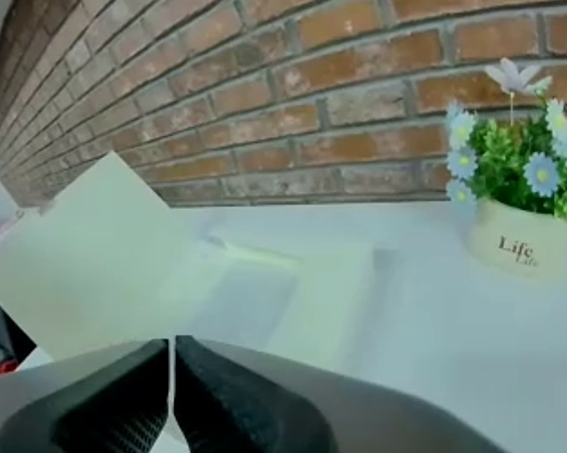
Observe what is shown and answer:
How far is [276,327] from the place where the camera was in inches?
13.63

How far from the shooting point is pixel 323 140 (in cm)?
44.5

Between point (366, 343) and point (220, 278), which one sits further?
point (220, 278)

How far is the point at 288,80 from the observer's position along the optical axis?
0.394 meters

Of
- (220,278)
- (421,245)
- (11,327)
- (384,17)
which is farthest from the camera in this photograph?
(11,327)

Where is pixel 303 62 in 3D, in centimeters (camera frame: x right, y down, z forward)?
(4.1, -22.8, 37.0)

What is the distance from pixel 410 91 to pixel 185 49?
0.350m

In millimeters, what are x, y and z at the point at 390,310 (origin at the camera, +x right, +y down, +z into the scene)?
(126, 95, 330)

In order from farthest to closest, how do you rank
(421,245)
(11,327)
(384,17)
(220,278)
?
(11,327) > (220,278) > (421,245) > (384,17)

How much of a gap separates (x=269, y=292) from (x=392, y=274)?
0.529ft

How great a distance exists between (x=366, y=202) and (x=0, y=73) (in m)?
1.240

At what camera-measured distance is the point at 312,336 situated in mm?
327

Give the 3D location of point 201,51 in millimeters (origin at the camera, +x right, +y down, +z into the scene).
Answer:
(-115, -289, 392)

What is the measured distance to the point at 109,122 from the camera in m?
0.564

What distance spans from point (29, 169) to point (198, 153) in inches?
45.62

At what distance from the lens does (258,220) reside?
1.794ft

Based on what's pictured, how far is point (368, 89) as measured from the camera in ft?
1.222

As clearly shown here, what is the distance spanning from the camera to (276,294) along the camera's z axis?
0.385m

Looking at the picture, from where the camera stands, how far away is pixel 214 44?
14.95 inches

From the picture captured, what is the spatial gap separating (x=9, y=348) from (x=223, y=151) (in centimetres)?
84.8

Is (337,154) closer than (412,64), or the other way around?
(412,64)

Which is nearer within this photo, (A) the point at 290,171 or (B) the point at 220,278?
(B) the point at 220,278

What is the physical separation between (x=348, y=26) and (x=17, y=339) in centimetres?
103.6
